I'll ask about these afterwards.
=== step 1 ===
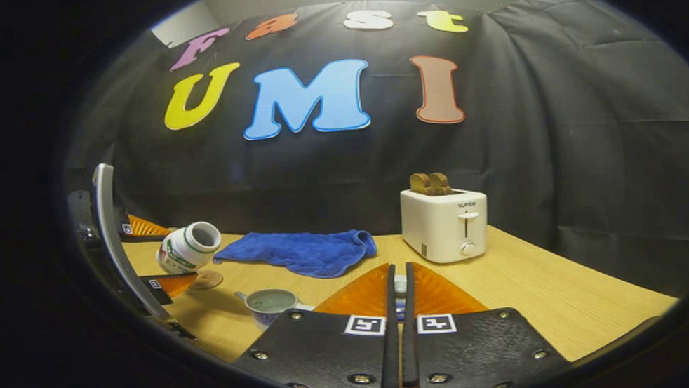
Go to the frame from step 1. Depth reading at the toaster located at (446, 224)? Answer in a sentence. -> The picture puts the toaster located at (446, 224) at a depth of 348 millimeters.
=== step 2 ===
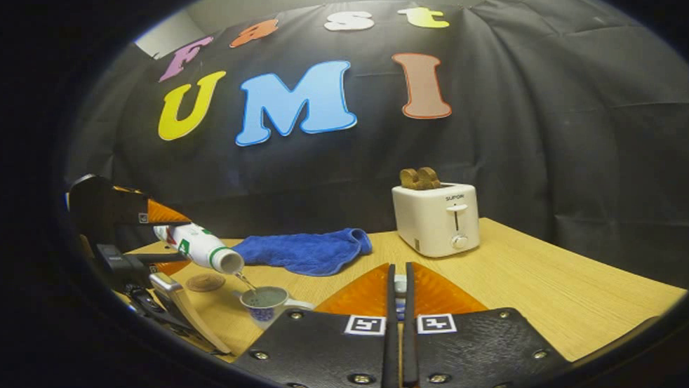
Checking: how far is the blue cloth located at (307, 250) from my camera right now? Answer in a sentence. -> The distance between the camera and the blue cloth located at (307, 250) comes out to 515 millimeters.
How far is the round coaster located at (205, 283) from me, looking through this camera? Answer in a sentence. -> The round coaster located at (205, 283) sits 371 millimeters from the camera.
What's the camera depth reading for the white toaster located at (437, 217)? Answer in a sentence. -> The white toaster located at (437, 217) is at a depth of 355 millimeters.
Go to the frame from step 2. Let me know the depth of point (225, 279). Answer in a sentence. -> The camera is separated from point (225, 279) by 399 millimeters.
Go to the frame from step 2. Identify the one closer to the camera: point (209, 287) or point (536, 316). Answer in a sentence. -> Comparing point (209, 287) and point (536, 316), the smaller distance from the camera belongs to point (536, 316).
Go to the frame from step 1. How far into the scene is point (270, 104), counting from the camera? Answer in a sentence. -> Seen from the camera, point (270, 104) lies at a depth of 603 millimeters.
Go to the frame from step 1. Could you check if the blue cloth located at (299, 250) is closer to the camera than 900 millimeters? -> Yes
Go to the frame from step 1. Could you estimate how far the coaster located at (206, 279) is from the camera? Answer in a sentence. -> Measured from the camera, the coaster located at (206, 279) is 356 millimeters away.
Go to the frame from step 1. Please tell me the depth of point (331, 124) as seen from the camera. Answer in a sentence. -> From the look of it, point (331, 124) is 589 millimeters from the camera.
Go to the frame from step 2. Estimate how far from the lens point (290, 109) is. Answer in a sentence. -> In camera coordinates, point (290, 109) has a depth of 599 millimeters.
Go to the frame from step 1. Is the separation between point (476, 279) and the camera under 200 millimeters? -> No
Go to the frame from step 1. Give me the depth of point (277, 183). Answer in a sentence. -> The distance between the lens and point (277, 183) is 642 millimeters.
